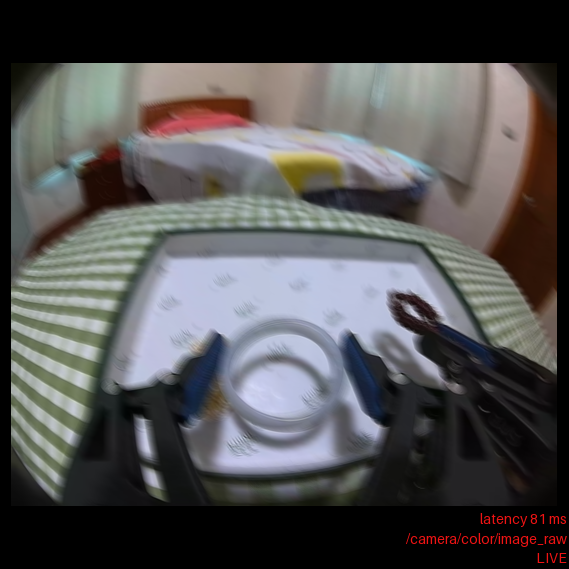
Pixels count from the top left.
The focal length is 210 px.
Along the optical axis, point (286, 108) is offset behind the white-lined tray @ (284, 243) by 144.1 cm.
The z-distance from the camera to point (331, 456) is 9.7 cm.
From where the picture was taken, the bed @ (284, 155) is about 38.0 cm away.
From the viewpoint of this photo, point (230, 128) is 125.7 cm away.
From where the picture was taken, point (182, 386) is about 6.9 cm away.
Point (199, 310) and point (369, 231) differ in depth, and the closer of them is point (199, 310).
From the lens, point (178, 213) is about 28.3 cm away.
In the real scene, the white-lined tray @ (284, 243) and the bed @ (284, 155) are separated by 27.1 cm, point to point.
